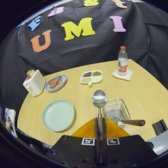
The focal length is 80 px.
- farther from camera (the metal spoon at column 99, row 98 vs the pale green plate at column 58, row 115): pale green plate
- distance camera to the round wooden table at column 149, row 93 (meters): 0.28
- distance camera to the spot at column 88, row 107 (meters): 0.34
